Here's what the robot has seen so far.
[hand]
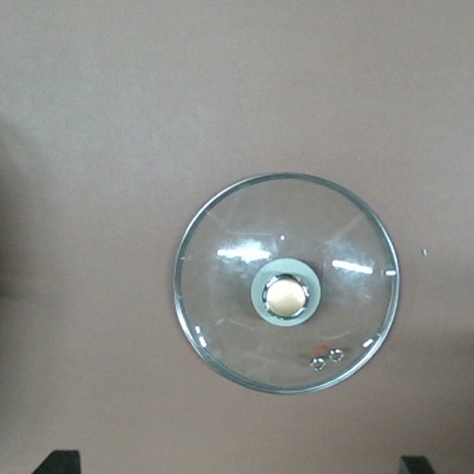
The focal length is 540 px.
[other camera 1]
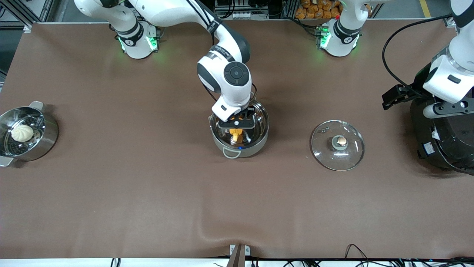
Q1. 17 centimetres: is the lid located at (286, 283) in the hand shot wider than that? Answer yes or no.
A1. Yes.

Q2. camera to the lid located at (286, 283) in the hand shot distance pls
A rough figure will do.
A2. Roughly 52 centimetres.

